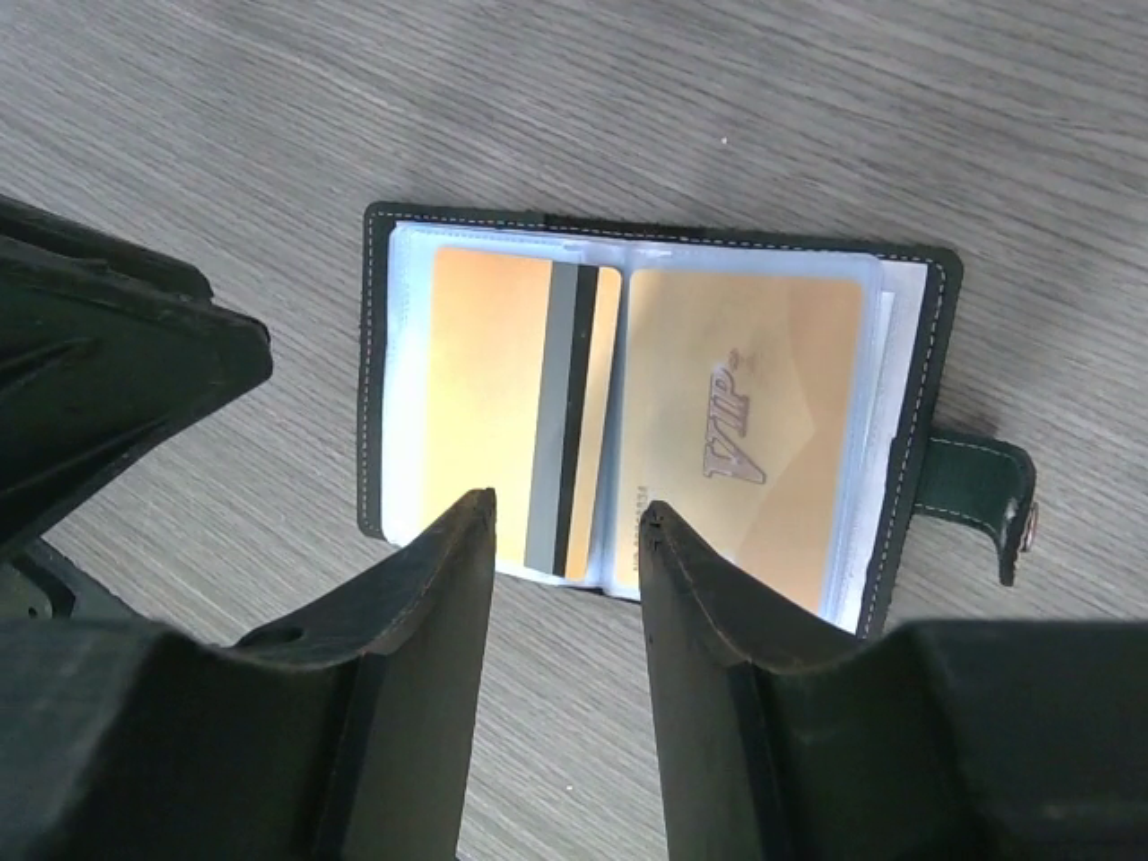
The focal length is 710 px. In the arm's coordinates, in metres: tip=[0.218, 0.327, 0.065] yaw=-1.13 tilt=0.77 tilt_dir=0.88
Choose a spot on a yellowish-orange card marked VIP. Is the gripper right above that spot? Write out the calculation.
Yellowish-orange card marked VIP: pixel (739, 359)
Where the gripper would land: (624, 471)
Gap right in the picture ≈ 0.029 m
Gap up in the picture ≈ 0.031 m
Picture right, in the arm's axes = (cos(yaw), sin(yaw)) = (cos(-1.13), sin(-1.13)) = (0.427, -0.904)
Picture up, in the arm's axes = (-sin(yaw), cos(yaw)) = (0.904, 0.427)
Move = gap right × picture right + gap up × picture up = 0.029 × (0.427, -0.904) + 0.031 × (0.904, 0.427) = (0.040, -0.013) m
Goal = tip + move = (0.218, 0.327) + (0.040, -0.013) = (0.258, 0.314) m
Distance to move = √(0.040² + (-0.013)²) = 0.042 m
Lined up (within 0.02 m)? 0.042 ≥ 0.02, so no
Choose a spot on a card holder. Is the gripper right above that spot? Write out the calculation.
Card holder: pixel (974, 483)
Where the gripper would land: (624, 471)
Gap right in the picture ≈ 0.083 m
Gap up in the picture ≈ 0.004 m
Picture right, in the arm's axes = (cos(yaw), sin(yaw)) = (cos(-1.13), sin(-1.13)) = (0.427, -0.904)
Picture up, in the arm's axes = (-sin(yaw), cos(yaw)) = (0.904, 0.427)
Move = gap right × picture right + gap up × picture up = 0.083 × (0.427, -0.904) + 0.004 × (0.904, 0.427) = (0.039, -0.073) m
Goal = tip + move = (0.218, 0.327) + (0.039, -0.073) = (0.257, 0.254) m
Distance to move = √(0.039² + (-0.073)²) = 0.083 m
Lined up (within 0.02 m)? 0.083 ≥ 0.02, so no
